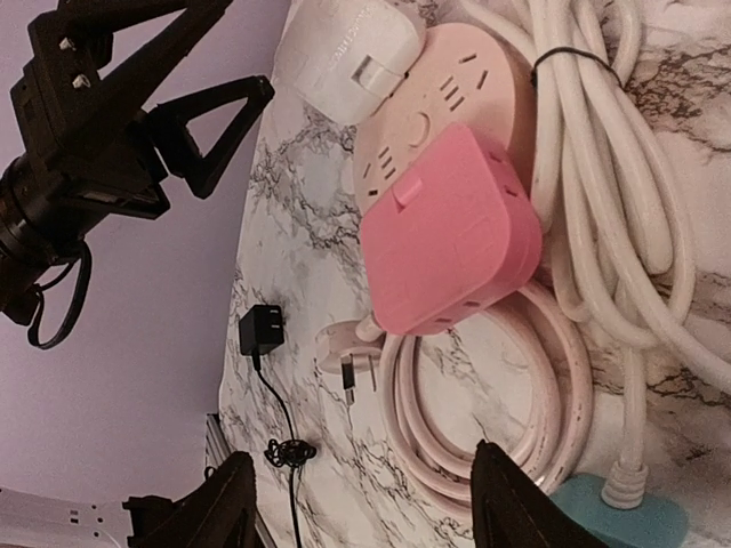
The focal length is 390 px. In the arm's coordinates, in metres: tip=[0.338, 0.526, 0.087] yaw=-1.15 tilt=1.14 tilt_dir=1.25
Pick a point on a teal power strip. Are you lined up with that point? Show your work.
Teal power strip: pixel (656, 524)
Where the gripper would land if lowered vertically: (523, 427)
Gap right in the image ≈ 0.058 m
Gap up in the image ≈ -0.026 m
Image right, in the arm's axes = (cos(yaw), sin(yaw)) = (cos(-1.15), sin(-1.15)) = (0.408, -0.913)
Image up, in the arm's axes = (-sin(yaw), cos(yaw)) = (0.913, 0.408)
Move = gap right * image right + gap up * image up = 0.058 * (0.408, -0.913) + (-0.026) * (0.913, 0.408) = (0.000, -0.064) m
Goal = tip + move = (0.338, 0.526) + (0.000, -0.064) = (0.338, 0.462) m
Distance to move = sqrt(0.000^2 + (-0.064)^2) = 0.064 m
Lined up (within 0.02 m)? 0.064 >= 0.02, so no
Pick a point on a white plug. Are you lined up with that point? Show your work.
White plug: pixel (346, 51)
Where the gripper would land if lowered vertically: (523, 427)
Gap right in the image ≈ -0.028 m
Gap up in the image ≈ 0.159 m
Image right, in the arm's axes = (cos(yaw), sin(yaw)) = (cos(-1.15), sin(-1.15)) = (0.408, -0.913)
Image up, in the arm's axes = (-sin(yaw), cos(yaw)) = (0.913, 0.408)
Move = gap right * image right + gap up * image up = -0.028 * (0.408, -0.913) + 0.159 * (0.913, 0.408) = (0.134, 0.090) m
Goal = tip + move = (0.338, 0.526) + (0.134, 0.090) = (0.472, 0.616) m
Distance to move = sqrt(0.134^2 + 0.090^2) = 0.161 m
Lined up (within 0.02 m)? 0.161 >= 0.02, so no
